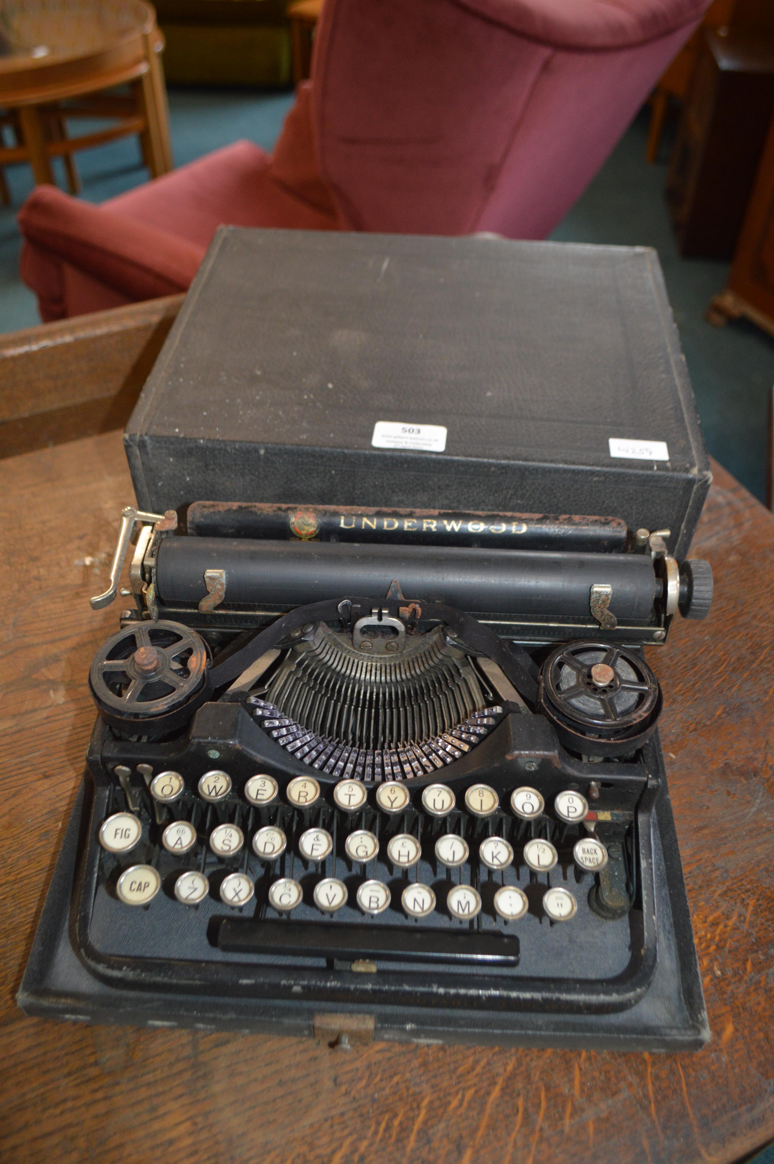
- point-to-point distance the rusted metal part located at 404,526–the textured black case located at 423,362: 111 millimeters
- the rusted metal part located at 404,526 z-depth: 533 millimeters
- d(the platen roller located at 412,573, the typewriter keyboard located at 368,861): 133 millimeters
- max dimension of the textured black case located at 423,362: 286 millimeters
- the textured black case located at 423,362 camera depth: 593 millimeters
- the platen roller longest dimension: 237 millimeters
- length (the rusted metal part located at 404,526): 215 millimeters
